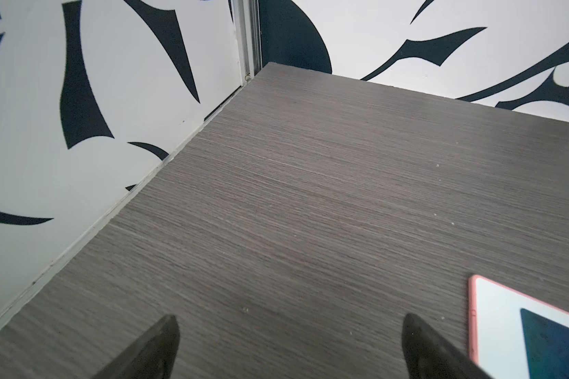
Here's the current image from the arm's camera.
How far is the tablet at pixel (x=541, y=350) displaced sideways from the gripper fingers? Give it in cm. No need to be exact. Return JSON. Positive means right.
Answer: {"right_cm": 16}
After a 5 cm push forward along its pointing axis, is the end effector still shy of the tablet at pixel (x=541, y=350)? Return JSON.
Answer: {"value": false}
